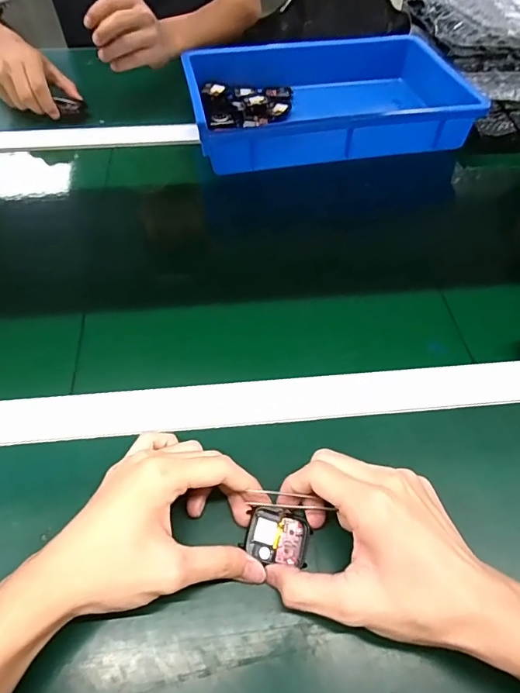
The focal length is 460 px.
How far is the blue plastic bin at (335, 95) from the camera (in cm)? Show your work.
Opposite edges: (198, 132), (489, 99)
Physical span ~ 42.6 cm
Span in pixels = sqrt((489 - 198)**2 + (132 - 99)**2) = 293 px
Depth = focal length * physical span / span in pixels = 460 * 42.6 / 293 = 66.9 cm
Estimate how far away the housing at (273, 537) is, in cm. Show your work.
Opposite edges: (245, 537), (309, 537)
Physical span ~ 4.5 cm
Span in pixels = 309 - 245 = 64 px
Depth = focal length * physical span / span in pixels = 460 * 4.5 / 64 = 32.3 cm
